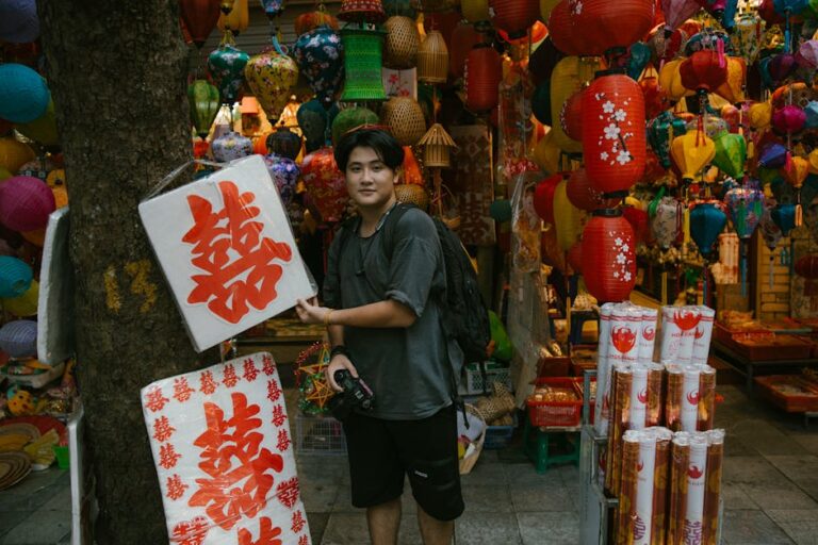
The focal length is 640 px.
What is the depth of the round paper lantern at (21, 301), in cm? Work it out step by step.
Opposite edges: (0, 298), (38, 298)
Actual size ≈ 25.4 cm
Apparent size = 38 - 0 = 38 px
Depth = focal length * actual size / apparent size = 640 * 25.4 / 38 = 427.8 cm
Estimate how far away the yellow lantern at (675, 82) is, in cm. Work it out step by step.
Opposite edges: (669, 61), (678, 101)
Actual size ≈ 33.6 cm
Apparent size = sqrt((678 - 669)^2 + (101 - 61)^2) = 41 px
Depth = focal length * actual size / apparent size = 640 * 33.6 / 41 = 524.5 cm
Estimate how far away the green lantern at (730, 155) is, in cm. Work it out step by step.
Opposite edges: (733, 133), (733, 178)
Actual size ≈ 36.5 cm
Apparent size = 178 - 133 = 45 px
Depth = focal length * actual size / apparent size = 640 * 36.5 / 45 = 519.1 cm
